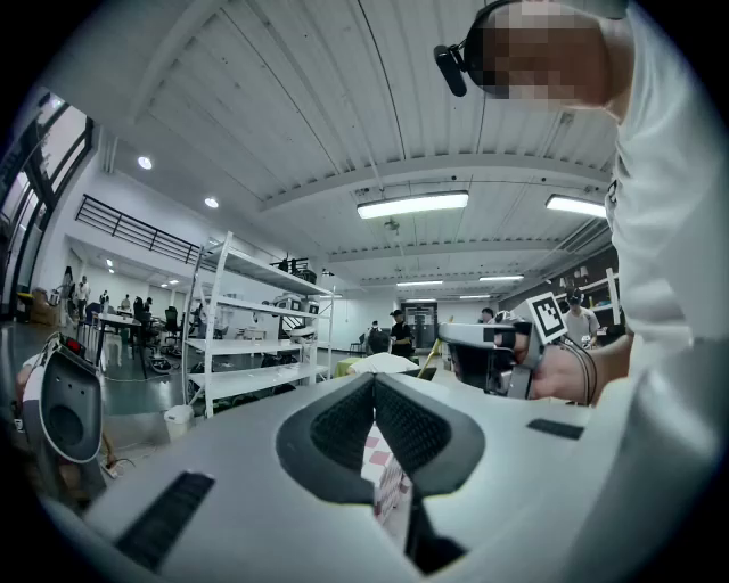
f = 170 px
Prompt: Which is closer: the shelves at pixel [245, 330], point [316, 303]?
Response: point [316, 303]

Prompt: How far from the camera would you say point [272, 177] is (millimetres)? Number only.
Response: 1671

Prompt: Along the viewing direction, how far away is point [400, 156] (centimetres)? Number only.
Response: 145.0

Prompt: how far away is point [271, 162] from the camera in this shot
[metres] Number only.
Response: 1.462

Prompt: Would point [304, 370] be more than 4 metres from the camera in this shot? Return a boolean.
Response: False

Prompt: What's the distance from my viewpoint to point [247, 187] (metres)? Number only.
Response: 1.763

